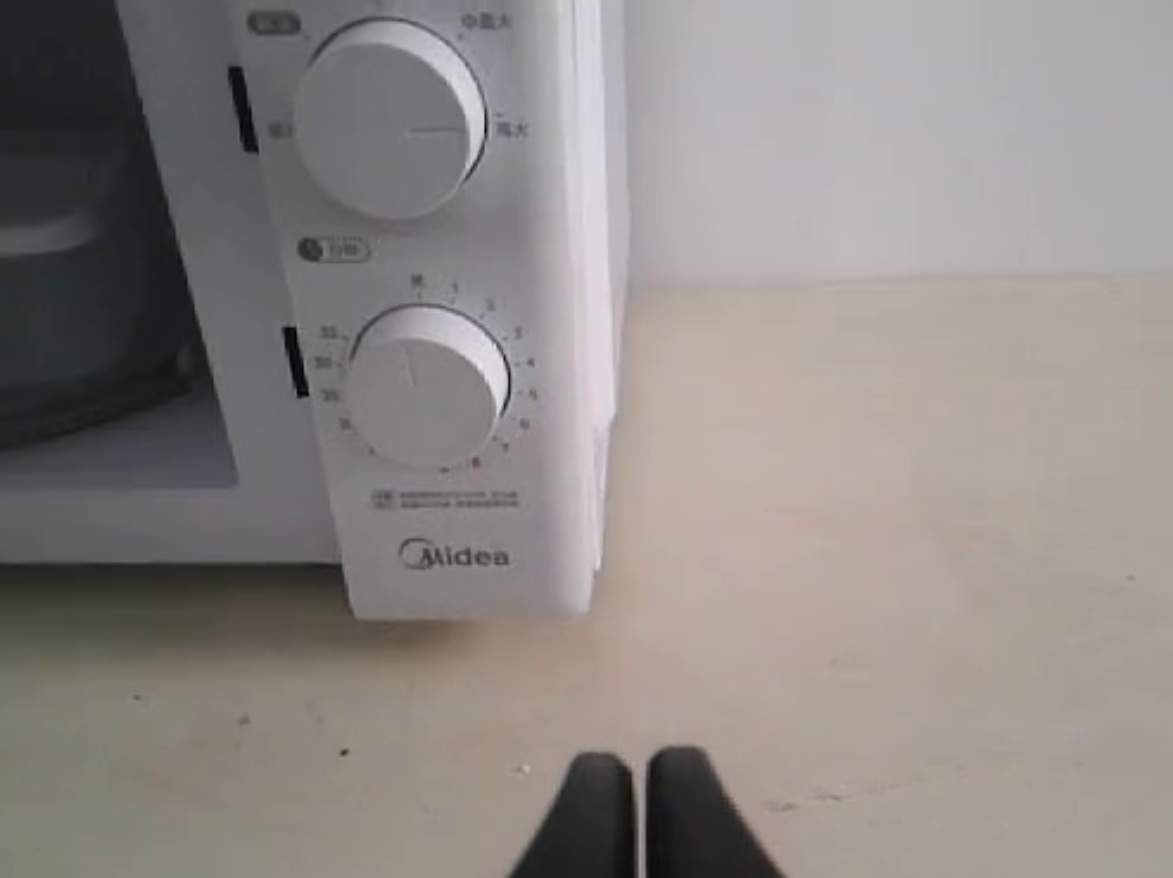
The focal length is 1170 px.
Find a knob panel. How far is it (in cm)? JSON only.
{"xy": [426, 383], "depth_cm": 32.7}
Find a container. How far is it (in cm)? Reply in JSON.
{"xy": [8, 262], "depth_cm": 41.7}
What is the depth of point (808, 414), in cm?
54.3
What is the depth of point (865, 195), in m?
0.634
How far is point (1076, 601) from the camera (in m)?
0.422
